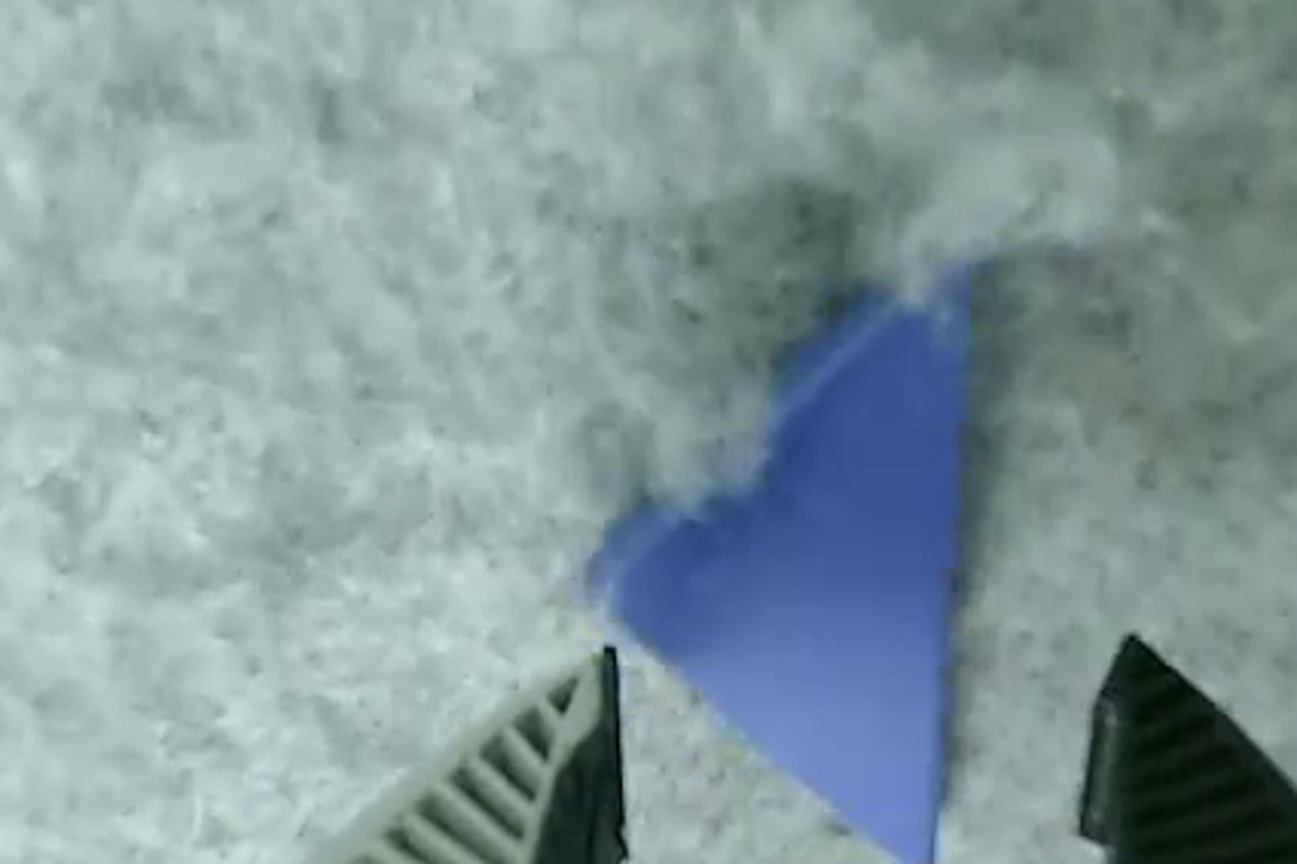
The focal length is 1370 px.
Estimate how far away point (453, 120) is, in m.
0.112
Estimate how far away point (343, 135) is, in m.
0.113
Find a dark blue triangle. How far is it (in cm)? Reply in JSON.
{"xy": [828, 584], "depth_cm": 12.8}
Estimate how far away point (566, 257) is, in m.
0.117
